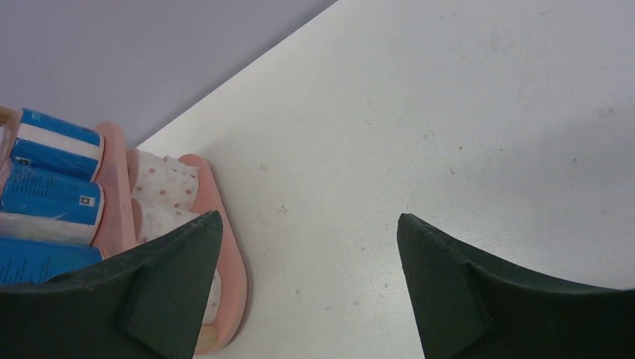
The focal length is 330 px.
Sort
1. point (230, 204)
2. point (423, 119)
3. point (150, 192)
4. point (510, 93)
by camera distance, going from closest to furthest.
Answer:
point (510, 93) → point (423, 119) → point (150, 192) → point (230, 204)

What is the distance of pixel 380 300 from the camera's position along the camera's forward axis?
37.7 cm

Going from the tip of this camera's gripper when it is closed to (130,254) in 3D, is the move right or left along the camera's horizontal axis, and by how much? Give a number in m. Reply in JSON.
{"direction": "left", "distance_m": 0.050}

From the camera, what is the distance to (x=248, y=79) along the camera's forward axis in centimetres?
67.2

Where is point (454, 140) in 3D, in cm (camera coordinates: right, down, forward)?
(16.4, -4.6, 38.2)

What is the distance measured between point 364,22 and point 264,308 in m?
0.474

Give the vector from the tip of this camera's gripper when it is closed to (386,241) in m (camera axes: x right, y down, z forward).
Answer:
(0.090, 0.058, 0.244)

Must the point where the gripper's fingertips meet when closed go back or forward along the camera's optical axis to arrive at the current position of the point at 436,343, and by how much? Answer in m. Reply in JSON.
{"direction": "back", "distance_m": 0.046}

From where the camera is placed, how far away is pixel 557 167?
31.2 cm

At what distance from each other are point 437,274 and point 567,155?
29.7 cm

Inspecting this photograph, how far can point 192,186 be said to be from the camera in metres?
0.595

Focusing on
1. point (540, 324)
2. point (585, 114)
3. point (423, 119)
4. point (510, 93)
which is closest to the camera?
point (540, 324)

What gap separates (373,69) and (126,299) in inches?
18.67

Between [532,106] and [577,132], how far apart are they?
0.165 ft

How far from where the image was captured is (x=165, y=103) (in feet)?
2.528

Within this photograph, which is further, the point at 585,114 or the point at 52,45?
the point at 52,45

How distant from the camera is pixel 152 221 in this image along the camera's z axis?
474 mm

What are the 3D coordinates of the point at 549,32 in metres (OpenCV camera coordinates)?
(0.258, -0.162, 0.353)

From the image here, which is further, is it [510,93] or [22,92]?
[22,92]

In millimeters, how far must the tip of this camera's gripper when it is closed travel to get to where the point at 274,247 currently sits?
364

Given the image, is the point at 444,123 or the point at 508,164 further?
the point at 444,123

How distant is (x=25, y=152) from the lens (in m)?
0.402

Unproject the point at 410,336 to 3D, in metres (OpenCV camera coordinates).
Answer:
(0.103, 0.169, 0.346)

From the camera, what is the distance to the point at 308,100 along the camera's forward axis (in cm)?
54.8

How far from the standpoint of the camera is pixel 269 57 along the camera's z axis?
652mm

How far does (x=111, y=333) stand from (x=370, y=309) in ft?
1.158

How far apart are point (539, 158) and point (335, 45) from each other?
360 millimetres
